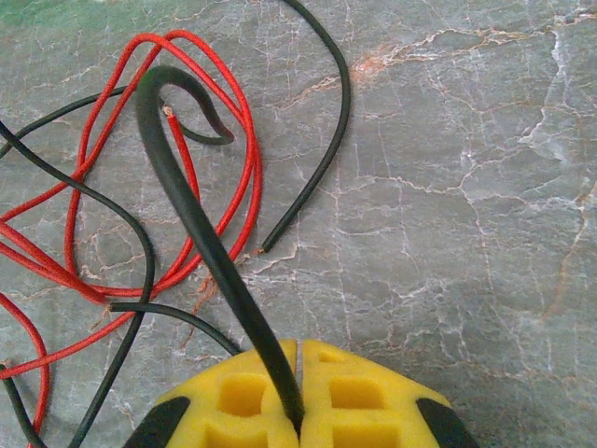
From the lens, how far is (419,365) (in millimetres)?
106

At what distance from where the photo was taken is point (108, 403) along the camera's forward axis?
14.3 cm

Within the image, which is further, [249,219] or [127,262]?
[127,262]

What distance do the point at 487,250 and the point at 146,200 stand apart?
138 millimetres

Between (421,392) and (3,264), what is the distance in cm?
21.7

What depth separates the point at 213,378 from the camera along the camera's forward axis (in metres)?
0.070

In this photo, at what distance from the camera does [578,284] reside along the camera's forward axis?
9.7cm

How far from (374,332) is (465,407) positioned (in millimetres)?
31

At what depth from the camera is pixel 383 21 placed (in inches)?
5.55

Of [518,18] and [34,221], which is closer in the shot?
[518,18]

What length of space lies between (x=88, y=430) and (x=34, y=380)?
0.041 metres

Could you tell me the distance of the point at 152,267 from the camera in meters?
0.149

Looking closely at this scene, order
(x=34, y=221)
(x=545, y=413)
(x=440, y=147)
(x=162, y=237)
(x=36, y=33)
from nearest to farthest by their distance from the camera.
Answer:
(x=545, y=413), (x=440, y=147), (x=162, y=237), (x=34, y=221), (x=36, y=33)

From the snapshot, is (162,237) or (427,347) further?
(162,237)

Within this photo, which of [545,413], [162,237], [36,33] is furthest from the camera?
[36,33]

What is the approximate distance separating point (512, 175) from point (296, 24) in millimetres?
108

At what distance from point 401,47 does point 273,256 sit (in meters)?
0.091

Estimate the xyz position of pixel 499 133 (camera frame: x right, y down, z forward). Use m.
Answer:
(0.062, -0.028, 0.115)

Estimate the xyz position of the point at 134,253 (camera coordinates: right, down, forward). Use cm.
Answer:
(-7.3, 1.4, 15.8)

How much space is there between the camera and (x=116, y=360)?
14.3cm

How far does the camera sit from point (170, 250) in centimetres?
15.1

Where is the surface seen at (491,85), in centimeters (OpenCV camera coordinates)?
(6.2, -4.5, 11.9)

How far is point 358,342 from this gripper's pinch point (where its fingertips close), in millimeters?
27

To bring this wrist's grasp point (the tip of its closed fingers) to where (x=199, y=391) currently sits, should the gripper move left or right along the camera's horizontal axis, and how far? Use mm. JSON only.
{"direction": "left", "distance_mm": 19}

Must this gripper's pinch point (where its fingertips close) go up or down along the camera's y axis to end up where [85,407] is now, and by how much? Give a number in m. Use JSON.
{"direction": "down", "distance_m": 0.041}

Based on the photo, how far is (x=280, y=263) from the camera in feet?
0.430

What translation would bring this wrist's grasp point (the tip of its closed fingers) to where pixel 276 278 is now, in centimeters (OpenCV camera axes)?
(-1.0, -1.5, 3.7)
